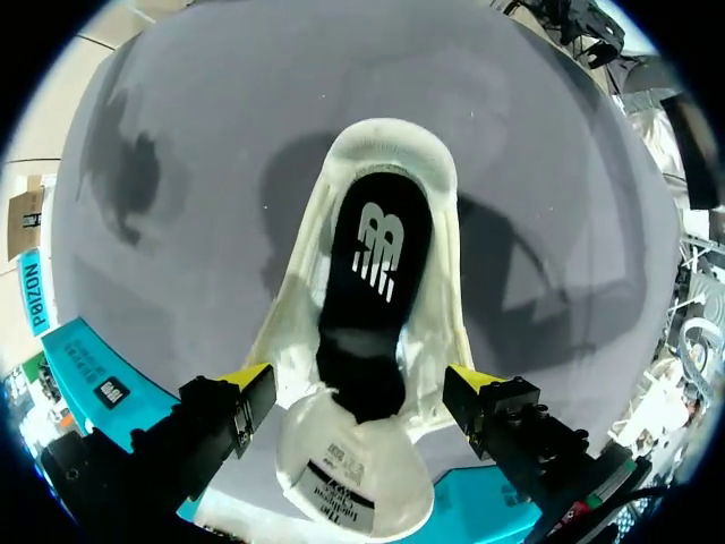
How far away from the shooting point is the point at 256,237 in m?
0.19

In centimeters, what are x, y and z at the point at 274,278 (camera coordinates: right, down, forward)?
(-7.4, 0.1, 19.6)

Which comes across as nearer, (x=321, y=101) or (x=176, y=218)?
(x=321, y=101)

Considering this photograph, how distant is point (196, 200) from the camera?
183 mm

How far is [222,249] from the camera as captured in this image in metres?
0.19

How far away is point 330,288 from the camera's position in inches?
6.25

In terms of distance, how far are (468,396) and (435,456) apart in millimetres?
258

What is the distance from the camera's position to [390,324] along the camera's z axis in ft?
0.51

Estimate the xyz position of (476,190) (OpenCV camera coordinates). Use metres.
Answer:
(0.097, -0.073, 0.176)

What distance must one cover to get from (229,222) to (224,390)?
0.16 metres

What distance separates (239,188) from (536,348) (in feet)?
1.12

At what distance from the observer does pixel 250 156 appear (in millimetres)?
174

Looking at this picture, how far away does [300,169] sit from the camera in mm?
177

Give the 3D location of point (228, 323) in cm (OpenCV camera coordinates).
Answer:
(-13.1, 4.5, 20.8)

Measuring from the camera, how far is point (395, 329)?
0.16 m

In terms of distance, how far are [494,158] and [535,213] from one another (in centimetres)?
6.6

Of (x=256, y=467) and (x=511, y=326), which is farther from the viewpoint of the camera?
(x=256, y=467)

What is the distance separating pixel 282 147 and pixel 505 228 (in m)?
0.20

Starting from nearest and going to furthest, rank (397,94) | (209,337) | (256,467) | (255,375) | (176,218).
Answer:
(255,375)
(397,94)
(176,218)
(209,337)
(256,467)

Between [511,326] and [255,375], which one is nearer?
[255,375]

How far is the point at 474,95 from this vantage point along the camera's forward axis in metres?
0.15

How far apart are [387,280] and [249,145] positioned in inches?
6.55

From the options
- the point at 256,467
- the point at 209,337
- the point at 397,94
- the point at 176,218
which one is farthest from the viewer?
the point at 256,467
